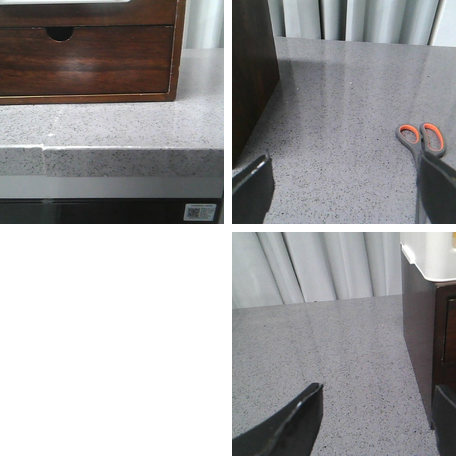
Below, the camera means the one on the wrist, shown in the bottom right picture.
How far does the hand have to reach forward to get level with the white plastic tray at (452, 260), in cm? About 12.3 cm, forward only.
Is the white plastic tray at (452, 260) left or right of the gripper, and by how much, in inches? I'd say 2.8 in right.
